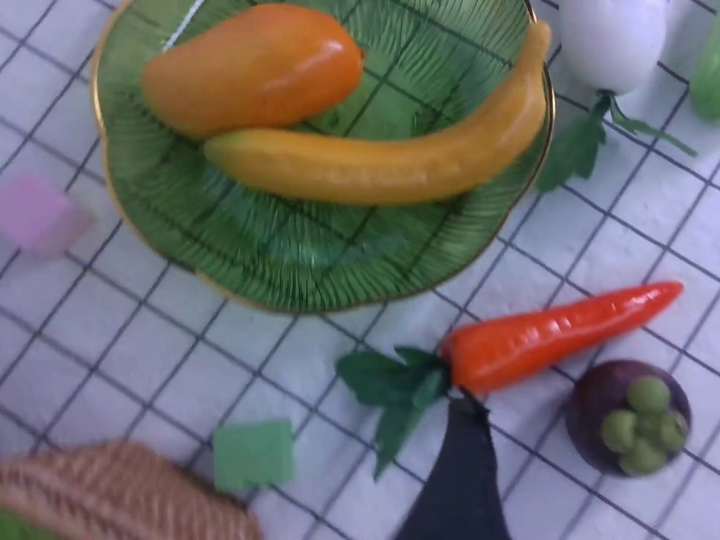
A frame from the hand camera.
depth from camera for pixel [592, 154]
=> Looks like 380mm.
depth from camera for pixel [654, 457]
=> Looks like 312mm.
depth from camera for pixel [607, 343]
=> Looks like 382mm.
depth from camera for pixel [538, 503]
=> Looks like 373mm.
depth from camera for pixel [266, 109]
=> Looks like 363mm.
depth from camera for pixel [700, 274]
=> Looks like 387mm.
